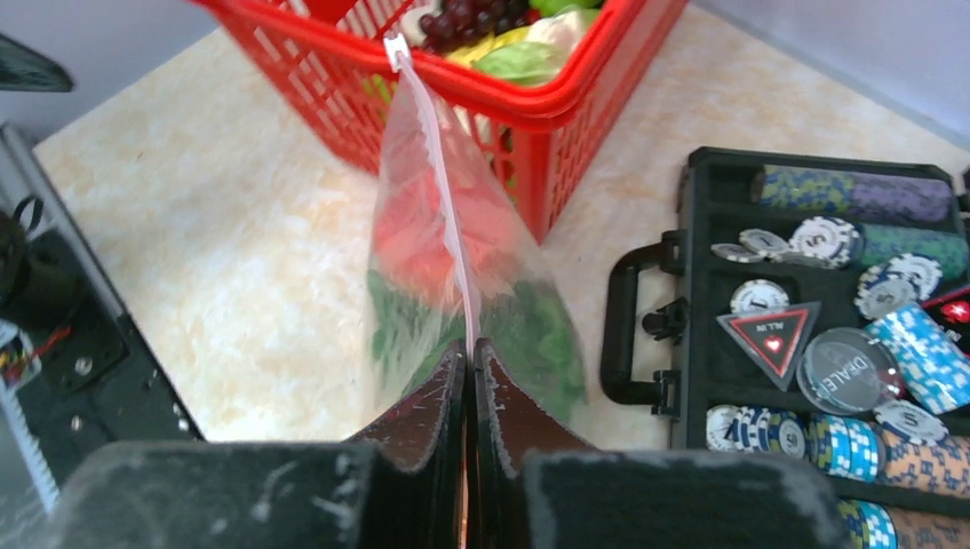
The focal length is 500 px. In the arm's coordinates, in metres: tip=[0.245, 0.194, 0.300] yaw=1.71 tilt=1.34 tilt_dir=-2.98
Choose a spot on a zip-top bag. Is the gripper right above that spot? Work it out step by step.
Zip-top bag: pixel (400, 292)
Spot straight below the gripper: (511, 462)
Error right in the picture ≈ -0.042 m
Error up in the picture ≈ 0.051 m
Picture right, in the arm's axes = (cos(yaw), sin(yaw)) = (cos(1.71), sin(1.71)) = (-0.139, 0.990)
Picture up, in the arm's axes = (-sin(yaw), cos(yaw)) = (-0.990, -0.139)
Move = error right × picture right + error up × picture up = -0.042 × (-0.139, 0.990) + 0.051 × (-0.990, -0.139) = (-0.045, -0.049) m
Goal = tip + move = (0.245, 0.194) + (-0.045, -0.049) = (0.200, 0.145) m
Length of the move = √((-0.045)² + (-0.049)²) = 0.067 m
Lined up (within 0.02 m)? 0.067 ≥ 0.02, so no
